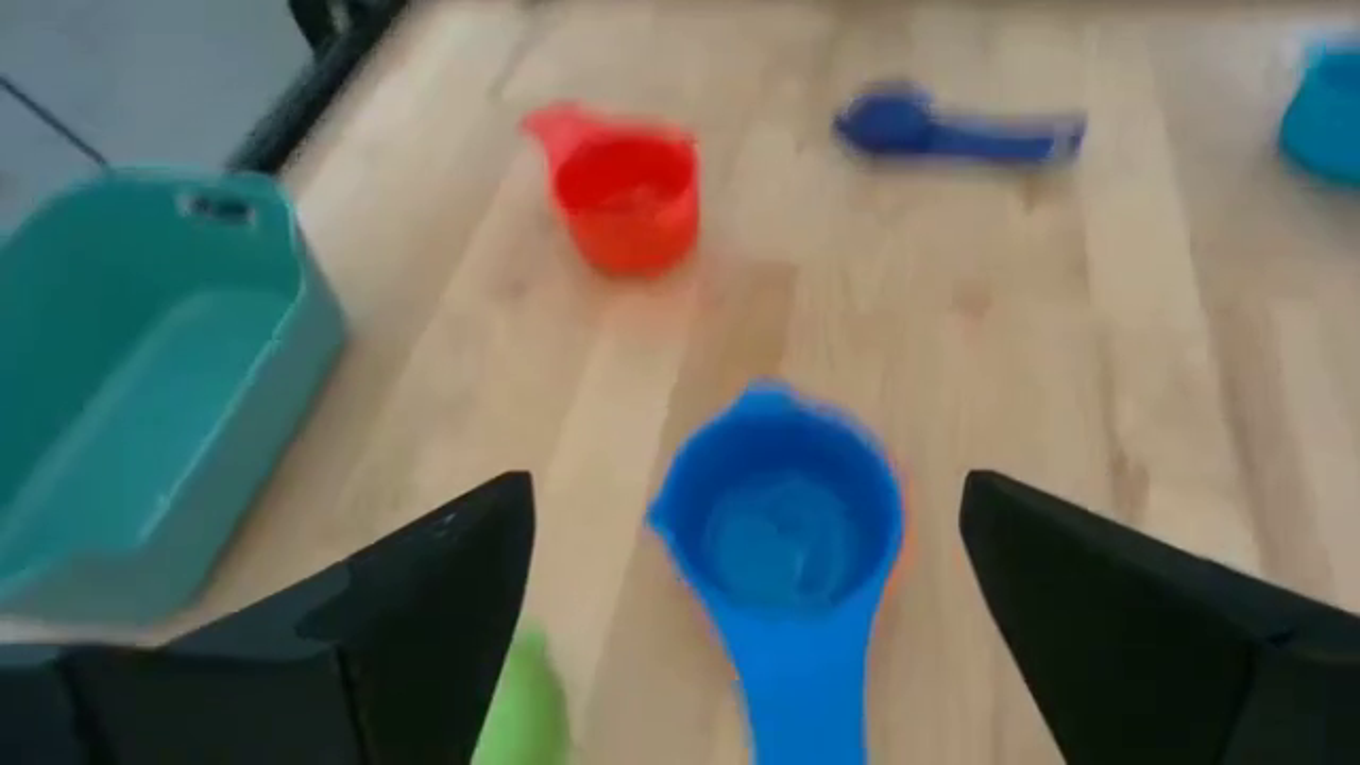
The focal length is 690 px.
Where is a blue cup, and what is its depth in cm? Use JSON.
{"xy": [776, 519], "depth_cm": 26.5}
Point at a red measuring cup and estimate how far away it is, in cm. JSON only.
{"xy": [621, 162], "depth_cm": 36.2}
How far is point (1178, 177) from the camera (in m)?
0.358
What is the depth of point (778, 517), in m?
0.266
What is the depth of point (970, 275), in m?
0.340
